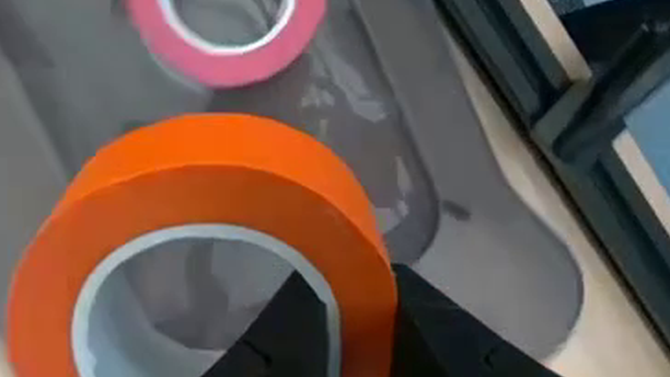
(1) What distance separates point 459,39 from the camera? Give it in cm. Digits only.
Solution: 21.8
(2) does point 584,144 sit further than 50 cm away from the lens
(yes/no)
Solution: no
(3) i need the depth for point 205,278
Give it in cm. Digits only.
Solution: 22.5
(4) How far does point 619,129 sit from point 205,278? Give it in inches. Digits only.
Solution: 6.2
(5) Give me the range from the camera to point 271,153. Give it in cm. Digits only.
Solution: 9.1
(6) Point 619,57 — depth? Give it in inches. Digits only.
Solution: 8.2
